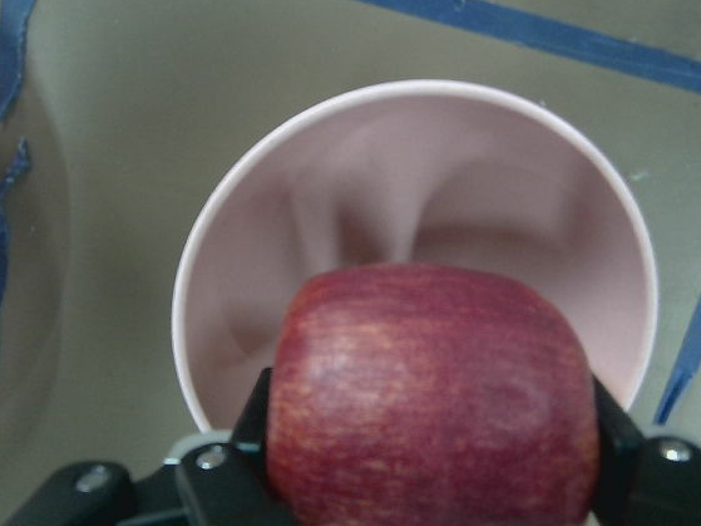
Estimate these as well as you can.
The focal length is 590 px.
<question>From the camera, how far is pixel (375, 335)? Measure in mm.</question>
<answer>Approx. 119 millimetres</answer>
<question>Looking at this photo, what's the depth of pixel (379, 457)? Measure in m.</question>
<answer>Approx. 0.108 metres</answer>
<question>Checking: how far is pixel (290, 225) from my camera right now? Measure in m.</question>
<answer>Approx. 0.189 metres</answer>
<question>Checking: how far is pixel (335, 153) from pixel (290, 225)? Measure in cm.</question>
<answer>Approx. 2.7 centimetres</answer>
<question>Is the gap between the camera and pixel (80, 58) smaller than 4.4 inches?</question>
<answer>No</answer>
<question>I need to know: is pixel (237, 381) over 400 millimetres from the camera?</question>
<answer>No</answer>
